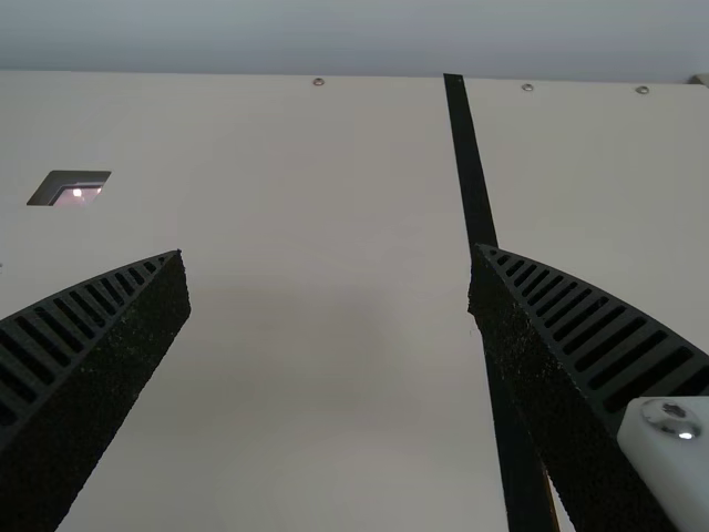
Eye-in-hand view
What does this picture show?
Two black, slotted gripper fingers are held over a pale flat surface with a long black strip and a small shiny square on it.
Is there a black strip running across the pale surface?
Yes, a long black strip runs across the pale surface.
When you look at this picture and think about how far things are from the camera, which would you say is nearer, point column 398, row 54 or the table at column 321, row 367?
The table at column 321, row 367.
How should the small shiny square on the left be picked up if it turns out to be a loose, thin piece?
Gently, by its edges
